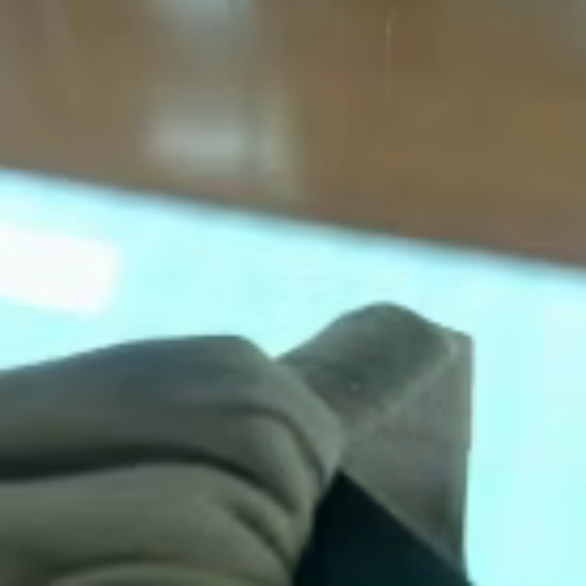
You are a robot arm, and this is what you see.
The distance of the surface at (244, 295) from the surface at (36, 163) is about 31.4 cm.
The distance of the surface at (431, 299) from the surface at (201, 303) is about 20.8 cm.
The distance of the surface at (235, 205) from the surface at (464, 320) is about 27.9 cm.
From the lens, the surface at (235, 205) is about 100.5 cm away.
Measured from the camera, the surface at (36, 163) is 104.5 cm away.
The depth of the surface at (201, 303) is 88.5 cm.
